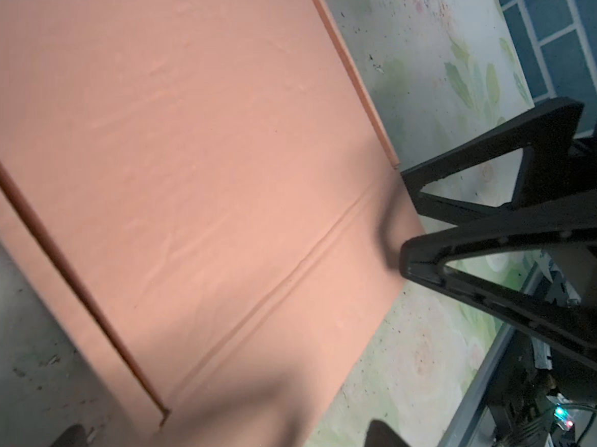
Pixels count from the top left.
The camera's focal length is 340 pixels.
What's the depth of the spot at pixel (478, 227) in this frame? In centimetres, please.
I'd say 13.9 centimetres.
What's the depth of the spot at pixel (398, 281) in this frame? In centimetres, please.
I'd say 15.9 centimetres.
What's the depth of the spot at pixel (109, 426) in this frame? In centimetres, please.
I'd say 10.3 centimetres.
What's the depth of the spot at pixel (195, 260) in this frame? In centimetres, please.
I'd say 9.2 centimetres.
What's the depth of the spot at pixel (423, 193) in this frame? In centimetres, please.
I'd say 20.2 centimetres.
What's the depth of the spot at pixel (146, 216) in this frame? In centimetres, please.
I'd say 8.4 centimetres.
